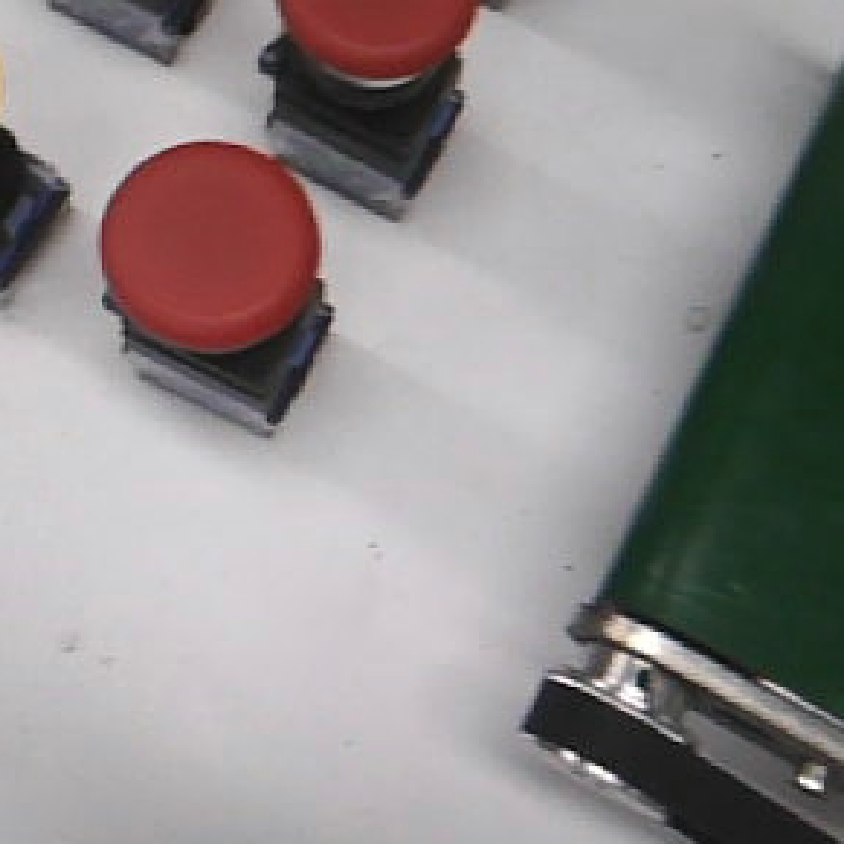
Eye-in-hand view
For grasp planning: is the width of the red button @ (213, 227) more than 1.6 centimeters? True or false?
true
In which horizontal direction must the red button @ (213, 227) be translated to be centred in the frame?
right
